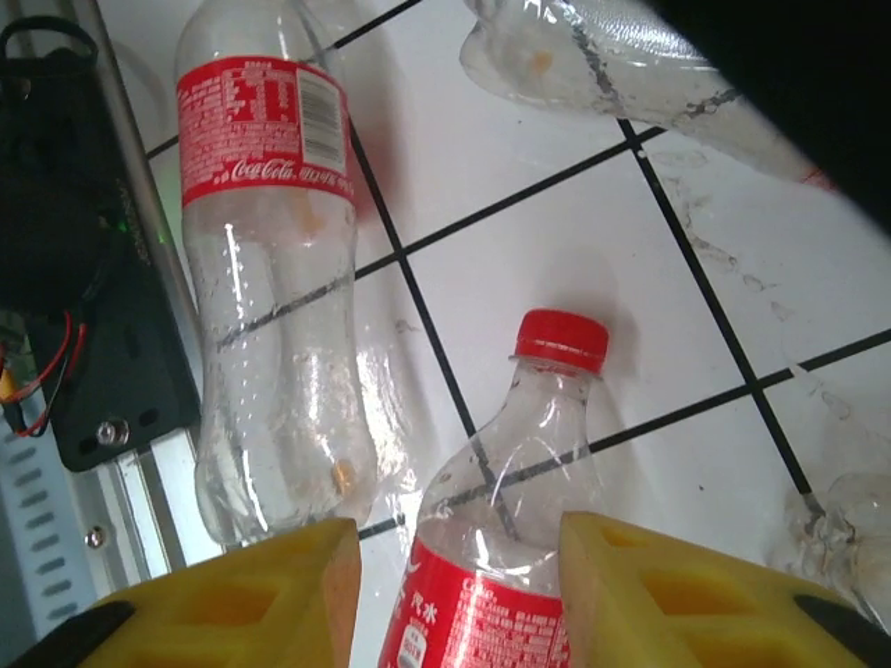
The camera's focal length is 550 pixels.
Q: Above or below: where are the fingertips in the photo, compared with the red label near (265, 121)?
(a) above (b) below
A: b
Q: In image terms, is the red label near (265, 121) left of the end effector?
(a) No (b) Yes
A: b
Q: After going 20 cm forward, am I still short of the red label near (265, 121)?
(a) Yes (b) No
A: b
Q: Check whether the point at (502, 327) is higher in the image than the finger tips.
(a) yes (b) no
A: a
